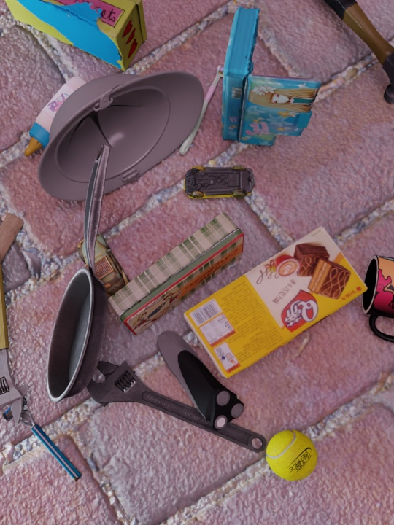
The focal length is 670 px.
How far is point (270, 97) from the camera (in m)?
0.86
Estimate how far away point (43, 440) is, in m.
0.96
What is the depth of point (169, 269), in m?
0.92
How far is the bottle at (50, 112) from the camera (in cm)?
104.6
